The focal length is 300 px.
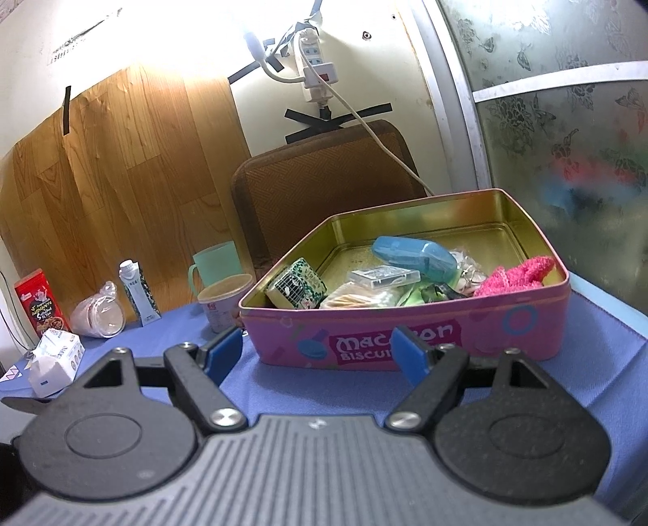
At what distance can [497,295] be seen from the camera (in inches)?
6.94

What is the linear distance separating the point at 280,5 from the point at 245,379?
69.8 centimetres

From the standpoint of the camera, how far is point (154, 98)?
19.44 inches

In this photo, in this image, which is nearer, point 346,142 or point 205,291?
point 205,291

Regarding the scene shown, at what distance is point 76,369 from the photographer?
14.76 inches

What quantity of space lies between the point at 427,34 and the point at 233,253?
1.996ft

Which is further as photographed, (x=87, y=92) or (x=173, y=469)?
(x=87, y=92)

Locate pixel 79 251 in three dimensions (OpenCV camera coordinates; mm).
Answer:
(-572, -20, 567)

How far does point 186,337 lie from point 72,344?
0.259 m

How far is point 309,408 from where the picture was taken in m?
0.226

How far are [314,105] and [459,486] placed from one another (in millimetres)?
618

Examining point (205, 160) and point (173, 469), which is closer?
point (173, 469)

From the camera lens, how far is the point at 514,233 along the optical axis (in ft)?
1.193

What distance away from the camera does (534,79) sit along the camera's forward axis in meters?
0.315

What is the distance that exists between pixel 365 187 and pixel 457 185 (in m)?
0.229

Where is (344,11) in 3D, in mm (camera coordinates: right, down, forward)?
(61, -543, 493)

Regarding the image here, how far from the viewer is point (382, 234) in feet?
1.686

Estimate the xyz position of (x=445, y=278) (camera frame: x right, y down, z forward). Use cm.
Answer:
(13.6, 2.0, 29.8)

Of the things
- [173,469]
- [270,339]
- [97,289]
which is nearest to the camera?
[173,469]

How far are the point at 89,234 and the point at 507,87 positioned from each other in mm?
913

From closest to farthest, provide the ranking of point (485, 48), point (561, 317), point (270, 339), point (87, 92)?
point (561, 317) < point (270, 339) < point (485, 48) < point (87, 92)

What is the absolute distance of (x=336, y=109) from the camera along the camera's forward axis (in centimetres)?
55.6

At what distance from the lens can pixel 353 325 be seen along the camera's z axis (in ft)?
0.748
